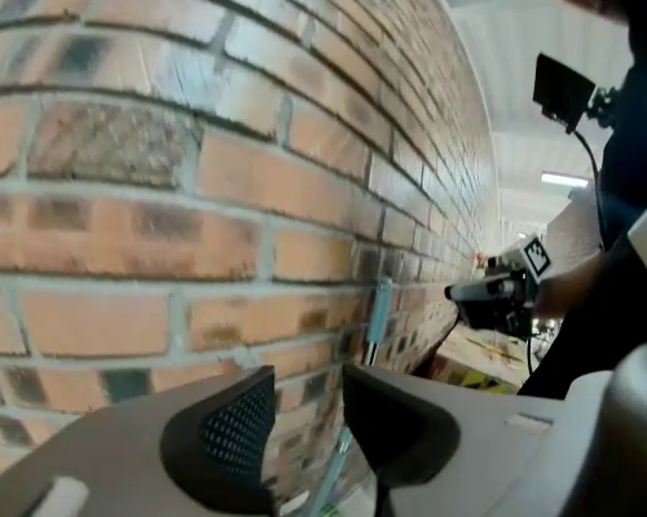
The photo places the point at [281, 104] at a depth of six inches.
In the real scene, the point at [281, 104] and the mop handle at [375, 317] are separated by eleven inches, point to point.
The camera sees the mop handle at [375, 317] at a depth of eleven inches.
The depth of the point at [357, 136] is nine inches.
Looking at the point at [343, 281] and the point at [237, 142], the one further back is the point at [343, 281].
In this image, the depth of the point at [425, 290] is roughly nineteen inches.
